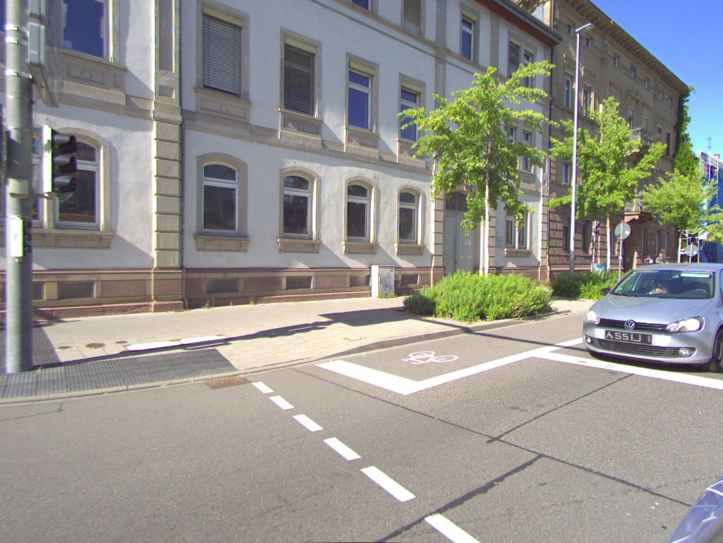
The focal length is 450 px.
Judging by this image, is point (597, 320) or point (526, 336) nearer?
point (597, 320)

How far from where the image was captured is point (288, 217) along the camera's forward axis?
13535 mm

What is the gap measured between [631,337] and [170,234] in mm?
9770

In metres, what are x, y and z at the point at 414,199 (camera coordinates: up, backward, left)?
(2.62, -17.03, -2.02)

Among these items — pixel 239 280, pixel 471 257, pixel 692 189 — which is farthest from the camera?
pixel 692 189

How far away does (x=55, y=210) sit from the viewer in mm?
9657

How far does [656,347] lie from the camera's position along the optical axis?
6.10 meters

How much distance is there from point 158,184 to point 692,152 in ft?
132

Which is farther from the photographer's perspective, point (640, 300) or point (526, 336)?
point (526, 336)

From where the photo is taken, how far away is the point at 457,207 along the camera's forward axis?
19.0 m

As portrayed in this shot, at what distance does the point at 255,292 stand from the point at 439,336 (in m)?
5.90

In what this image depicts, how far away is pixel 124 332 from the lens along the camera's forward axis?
824 centimetres

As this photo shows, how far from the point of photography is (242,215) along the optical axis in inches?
488

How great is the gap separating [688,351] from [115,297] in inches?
428

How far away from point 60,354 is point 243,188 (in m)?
6.72

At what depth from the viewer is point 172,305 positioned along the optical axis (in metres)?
10.9

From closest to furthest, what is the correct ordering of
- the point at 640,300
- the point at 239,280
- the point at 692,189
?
the point at 640,300 < the point at 239,280 < the point at 692,189

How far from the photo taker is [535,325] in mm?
10515

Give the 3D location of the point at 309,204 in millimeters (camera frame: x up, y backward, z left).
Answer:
(2006, -13949, 1614)

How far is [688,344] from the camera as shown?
588cm

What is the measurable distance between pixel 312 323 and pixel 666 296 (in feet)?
20.4

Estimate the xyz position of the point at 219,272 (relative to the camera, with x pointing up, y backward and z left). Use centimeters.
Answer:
(-3, -1197, 377)
